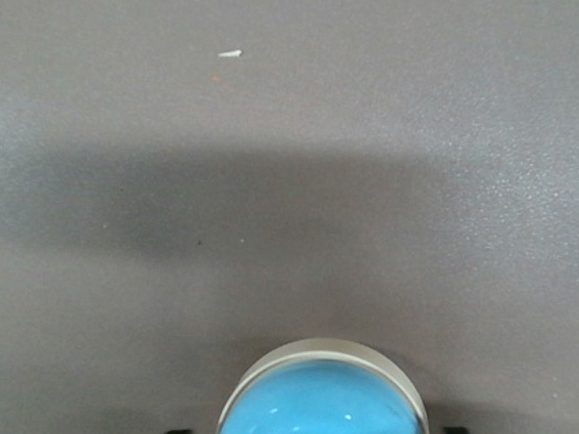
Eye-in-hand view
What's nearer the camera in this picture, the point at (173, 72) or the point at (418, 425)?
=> the point at (418, 425)
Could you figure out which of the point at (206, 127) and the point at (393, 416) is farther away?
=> the point at (206, 127)
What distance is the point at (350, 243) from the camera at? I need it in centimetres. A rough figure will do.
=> 15 centimetres
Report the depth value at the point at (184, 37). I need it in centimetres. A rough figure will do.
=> 16 centimetres
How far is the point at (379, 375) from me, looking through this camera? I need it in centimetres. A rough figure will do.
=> 14 centimetres
